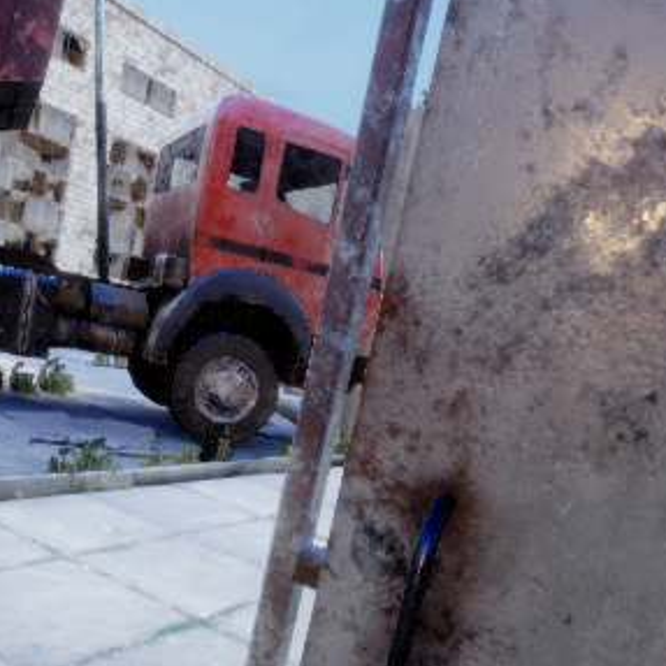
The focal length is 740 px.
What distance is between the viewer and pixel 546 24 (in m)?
0.95

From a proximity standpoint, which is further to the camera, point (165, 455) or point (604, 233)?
point (165, 455)

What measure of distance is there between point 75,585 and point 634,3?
12.0 ft

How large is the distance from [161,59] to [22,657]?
100 ft

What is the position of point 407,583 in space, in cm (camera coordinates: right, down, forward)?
(9, 31, 86)

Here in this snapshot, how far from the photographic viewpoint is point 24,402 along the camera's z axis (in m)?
8.71

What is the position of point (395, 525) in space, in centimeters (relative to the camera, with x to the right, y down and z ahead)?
(8, 26, 96)

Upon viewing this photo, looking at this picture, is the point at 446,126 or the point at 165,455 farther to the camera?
the point at 165,455

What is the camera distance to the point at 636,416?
875 mm

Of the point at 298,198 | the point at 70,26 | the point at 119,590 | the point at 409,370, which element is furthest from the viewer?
the point at 298,198

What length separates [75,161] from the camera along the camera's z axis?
27865 millimetres

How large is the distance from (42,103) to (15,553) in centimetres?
2551

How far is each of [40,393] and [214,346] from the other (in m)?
2.91

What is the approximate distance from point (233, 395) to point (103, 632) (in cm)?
516

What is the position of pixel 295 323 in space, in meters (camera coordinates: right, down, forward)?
(-0.42, -0.03, 8.50)

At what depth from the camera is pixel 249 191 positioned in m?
8.61

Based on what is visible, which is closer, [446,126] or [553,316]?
[553,316]

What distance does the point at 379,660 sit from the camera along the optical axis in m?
0.95

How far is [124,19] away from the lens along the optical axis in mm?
28945

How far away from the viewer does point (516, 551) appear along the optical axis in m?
0.90

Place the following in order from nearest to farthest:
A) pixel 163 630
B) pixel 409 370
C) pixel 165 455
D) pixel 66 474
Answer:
1. pixel 409 370
2. pixel 163 630
3. pixel 66 474
4. pixel 165 455

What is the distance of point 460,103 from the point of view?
98 cm

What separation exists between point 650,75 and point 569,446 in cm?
43
